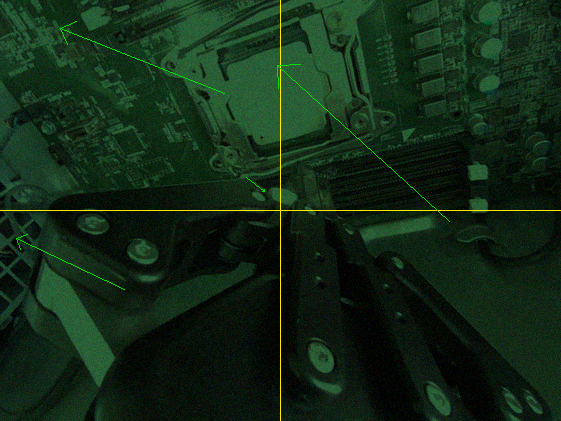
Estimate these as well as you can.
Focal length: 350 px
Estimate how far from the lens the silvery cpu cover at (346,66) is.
Looks like 15.4 cm.
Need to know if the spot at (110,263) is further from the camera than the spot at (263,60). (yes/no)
No
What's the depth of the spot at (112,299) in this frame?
6.9 cm or so.
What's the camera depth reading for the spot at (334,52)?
That's 15.1 cm.
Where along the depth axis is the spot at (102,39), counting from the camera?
Approximately 16.5 cm.
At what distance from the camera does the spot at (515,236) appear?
It's about 17.1 cm away.
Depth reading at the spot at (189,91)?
It's 16.9 cm away.
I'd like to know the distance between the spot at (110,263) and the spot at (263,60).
roughly 12.0 cm
